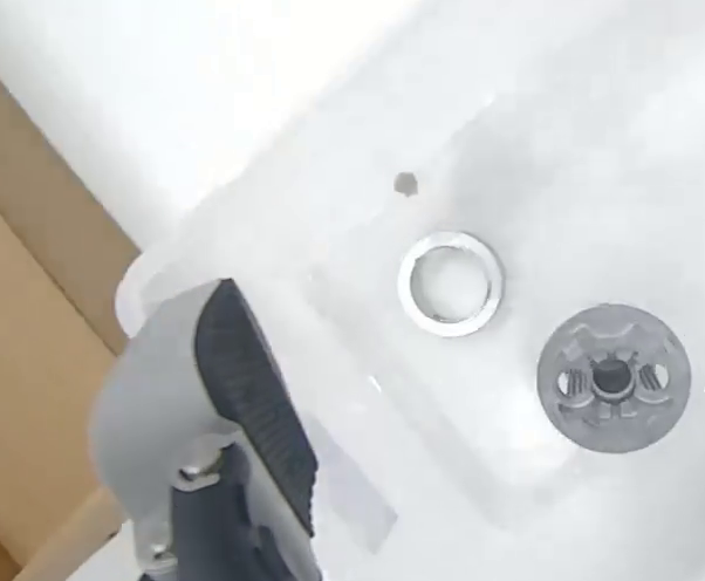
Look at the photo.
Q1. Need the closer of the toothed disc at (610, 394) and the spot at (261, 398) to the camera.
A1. It looks like the spot at (261, 398) is nearer.

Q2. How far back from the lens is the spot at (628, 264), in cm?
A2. Roughly 23.5 centimetres.

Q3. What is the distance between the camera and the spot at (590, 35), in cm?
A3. About 23.0 centimetres.

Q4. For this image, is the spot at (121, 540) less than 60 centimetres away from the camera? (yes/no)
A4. yes

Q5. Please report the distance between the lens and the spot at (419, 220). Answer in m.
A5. It's roughly 0.266 metres from the lens.

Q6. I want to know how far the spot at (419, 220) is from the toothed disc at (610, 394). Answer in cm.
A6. approx 12.1 centimetres

